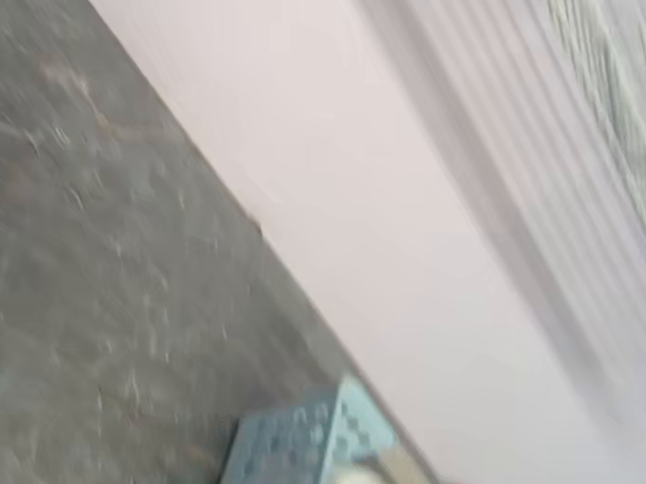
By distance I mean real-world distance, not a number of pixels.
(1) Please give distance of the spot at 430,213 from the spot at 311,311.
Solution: Approx. 12.6 cm
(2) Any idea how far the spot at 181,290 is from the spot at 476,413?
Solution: Approx. 34.3 cm
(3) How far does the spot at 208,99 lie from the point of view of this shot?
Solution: Approx. 46.9 cm
